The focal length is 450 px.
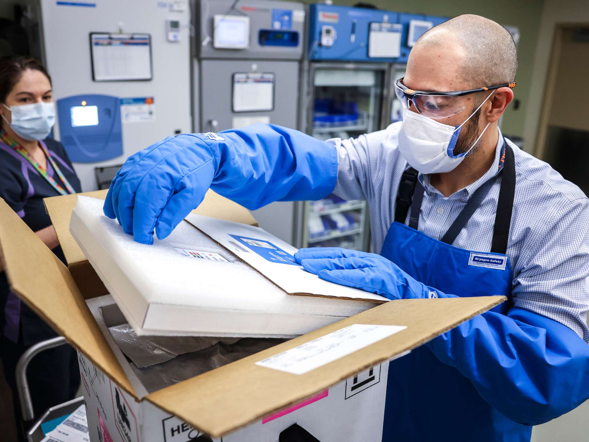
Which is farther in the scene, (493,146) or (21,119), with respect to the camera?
(21,119)

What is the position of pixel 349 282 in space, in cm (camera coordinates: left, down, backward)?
(-10, 11, -82)

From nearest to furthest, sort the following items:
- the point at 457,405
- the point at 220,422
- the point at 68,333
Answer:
the point at 220,422 < the point at 68,333 < the point at 457,405

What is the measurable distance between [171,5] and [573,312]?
2302 mm

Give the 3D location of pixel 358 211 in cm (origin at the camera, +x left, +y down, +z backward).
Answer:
(-58, -9, -411)

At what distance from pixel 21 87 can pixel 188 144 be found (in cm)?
132

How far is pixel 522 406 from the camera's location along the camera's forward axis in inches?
33.7

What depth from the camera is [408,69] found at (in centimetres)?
111

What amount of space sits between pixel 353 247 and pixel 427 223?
2987mm

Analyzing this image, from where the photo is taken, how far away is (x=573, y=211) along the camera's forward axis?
1.00 metres

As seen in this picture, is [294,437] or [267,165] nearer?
[294,437]

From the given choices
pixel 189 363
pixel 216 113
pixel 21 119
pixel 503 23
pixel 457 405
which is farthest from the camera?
pixel 503 23

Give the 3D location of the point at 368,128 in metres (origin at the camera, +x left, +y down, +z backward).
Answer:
(-0.59, -0.74, -3.64)

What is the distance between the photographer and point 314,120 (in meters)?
3.36

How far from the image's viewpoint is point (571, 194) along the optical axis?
40.3 inches

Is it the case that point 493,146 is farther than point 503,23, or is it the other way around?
point 503,23

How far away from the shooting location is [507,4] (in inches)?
213

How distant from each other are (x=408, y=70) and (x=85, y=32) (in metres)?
1.73

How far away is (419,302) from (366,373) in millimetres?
147

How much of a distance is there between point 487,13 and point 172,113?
4263 millimetres

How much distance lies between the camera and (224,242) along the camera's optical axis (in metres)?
0.87

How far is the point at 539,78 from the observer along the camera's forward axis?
618 centimetres

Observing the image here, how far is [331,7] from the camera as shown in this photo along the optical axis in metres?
2.92
